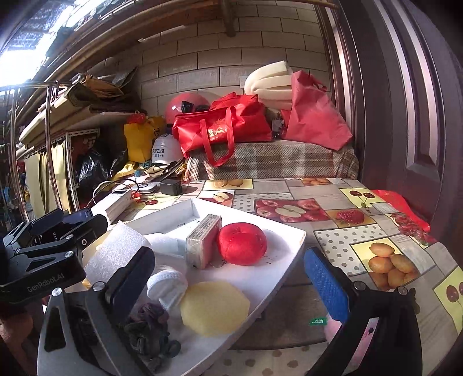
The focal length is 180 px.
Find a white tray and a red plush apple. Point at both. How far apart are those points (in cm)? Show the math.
White tray: at (259, 281), depth ≈ 20.4 cm
Red plush apple: at (242, 243), depth ≈ 21.5 cm
Gap across the image ≈ 5.3 cm
Depth gap = 21.5 − 20.4 = 1.1 cm
Distance = √(gap across the image² + depth gap²) = √(5.3² + 1.1²) = 5.4 cm
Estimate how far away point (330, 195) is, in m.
0.44
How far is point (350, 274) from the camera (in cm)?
19.0
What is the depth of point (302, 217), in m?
0.35
